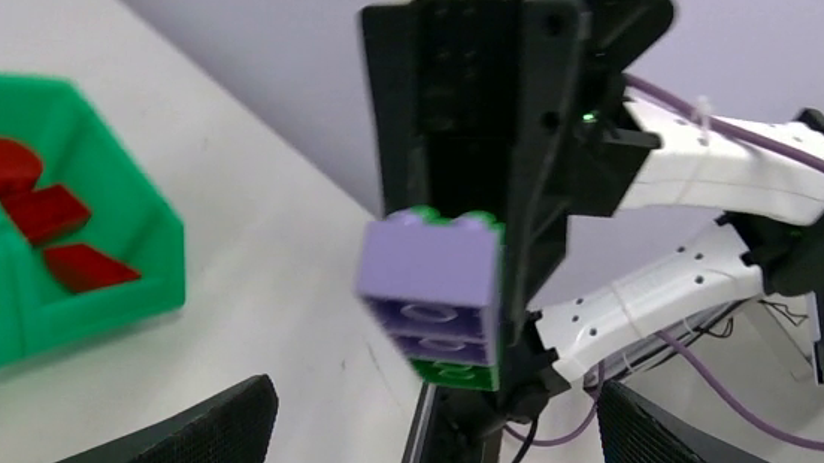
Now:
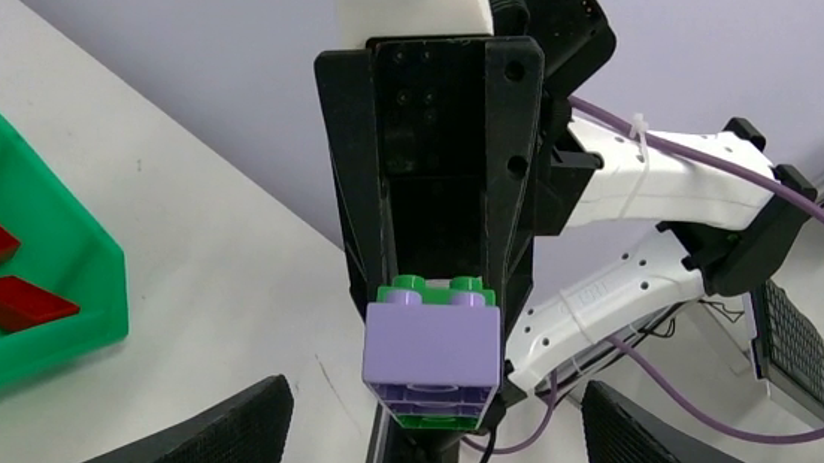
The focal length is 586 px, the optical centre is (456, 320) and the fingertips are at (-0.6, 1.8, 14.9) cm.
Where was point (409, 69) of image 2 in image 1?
[451, 24]
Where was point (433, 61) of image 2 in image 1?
[475, 17]
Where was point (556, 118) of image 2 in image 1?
[609, 91]
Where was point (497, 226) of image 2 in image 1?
[524, 179]
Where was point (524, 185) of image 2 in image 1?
[557, 142]
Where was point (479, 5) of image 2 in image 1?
out of view
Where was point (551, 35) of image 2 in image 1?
[606, 4]
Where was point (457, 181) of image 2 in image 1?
[494, 142]
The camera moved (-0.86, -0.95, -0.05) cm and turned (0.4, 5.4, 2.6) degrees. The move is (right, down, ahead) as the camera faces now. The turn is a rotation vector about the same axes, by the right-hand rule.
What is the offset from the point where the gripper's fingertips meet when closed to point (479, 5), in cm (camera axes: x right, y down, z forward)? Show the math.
Same point in image 1: out of view, so can't triangulate
Depth ≈ 21.6 cm
Right of the camera = (x - centre x) * depth / focal length = (479 - 456) * 21.6 / 586 = 0.8 cm
Down from the camera = (y - centre y) * depth / focal length = (5 - 320) * 21.6 / 586 = -11.6 cm
Offset = (right, down, depth) - fingertips = (0.8, -11.6, 21.6) - (-0.6, 1.8, 14.9) = (1.4, -13.4, 6.7) cm
Between the fingers? no
